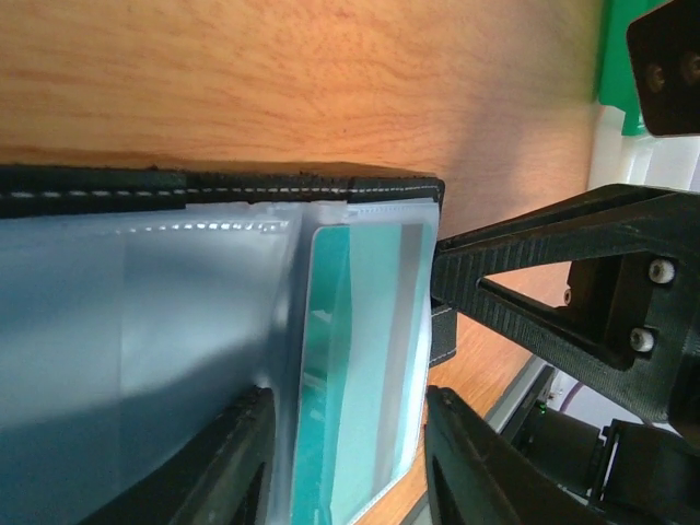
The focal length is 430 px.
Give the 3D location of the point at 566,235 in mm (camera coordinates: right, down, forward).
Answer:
(64, -7, 124)

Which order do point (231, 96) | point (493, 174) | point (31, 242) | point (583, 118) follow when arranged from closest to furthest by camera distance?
1. point (31, 242)
2. point (231, 96)
3. point (493, 174)
4. point (583, 118)

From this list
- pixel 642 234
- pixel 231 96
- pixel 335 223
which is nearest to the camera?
pixel 231 96

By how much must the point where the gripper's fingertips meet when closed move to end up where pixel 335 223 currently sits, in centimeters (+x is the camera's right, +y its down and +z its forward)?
(-0.3, -4.2, 0.0)

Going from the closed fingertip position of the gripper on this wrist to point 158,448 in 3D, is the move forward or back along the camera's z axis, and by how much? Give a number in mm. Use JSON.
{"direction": "back", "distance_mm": 23}

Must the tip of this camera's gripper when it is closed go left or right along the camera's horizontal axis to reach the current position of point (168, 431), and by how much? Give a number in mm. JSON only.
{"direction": "left", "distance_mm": 32}

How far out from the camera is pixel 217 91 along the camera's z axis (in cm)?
7.2

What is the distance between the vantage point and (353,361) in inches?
4.33

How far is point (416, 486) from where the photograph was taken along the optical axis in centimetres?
21.8

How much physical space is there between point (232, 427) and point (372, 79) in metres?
0.084

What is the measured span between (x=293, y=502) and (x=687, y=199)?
0.131 metres

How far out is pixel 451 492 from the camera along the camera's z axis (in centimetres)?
8.7

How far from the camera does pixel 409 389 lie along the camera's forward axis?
138mm

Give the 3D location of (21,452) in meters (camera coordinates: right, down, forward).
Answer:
(-0.043, 0.025, 0.056)

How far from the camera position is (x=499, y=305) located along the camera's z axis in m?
0.135

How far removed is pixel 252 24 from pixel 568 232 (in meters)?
0.101

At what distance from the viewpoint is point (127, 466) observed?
69 millimetres

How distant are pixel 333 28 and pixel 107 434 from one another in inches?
3.40

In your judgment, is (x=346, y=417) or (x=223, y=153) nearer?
(x=223, y=153)

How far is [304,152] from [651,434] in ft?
1.325

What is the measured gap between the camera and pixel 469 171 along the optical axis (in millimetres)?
168

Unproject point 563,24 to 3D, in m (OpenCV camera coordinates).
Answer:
(0.113, -0.122, 0.220)

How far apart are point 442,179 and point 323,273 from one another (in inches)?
2.94

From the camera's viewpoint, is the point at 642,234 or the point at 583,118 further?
the point at 583,118

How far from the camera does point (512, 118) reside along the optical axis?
194 mm

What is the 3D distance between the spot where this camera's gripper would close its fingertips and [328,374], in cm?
1.1

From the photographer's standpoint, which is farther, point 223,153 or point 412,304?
point 412,304
